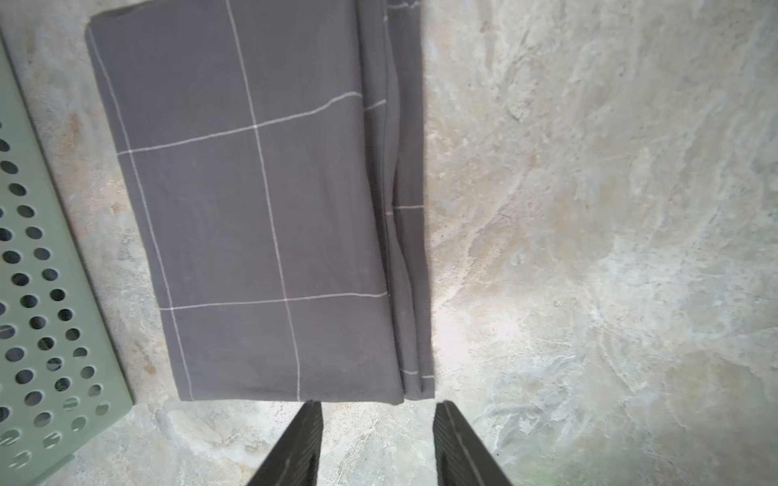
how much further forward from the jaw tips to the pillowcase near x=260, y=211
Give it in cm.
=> 10.7 cm
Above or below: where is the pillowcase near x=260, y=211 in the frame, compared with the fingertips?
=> above
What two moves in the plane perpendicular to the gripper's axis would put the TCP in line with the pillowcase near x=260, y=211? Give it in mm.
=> left 80 mm, up 30 mm
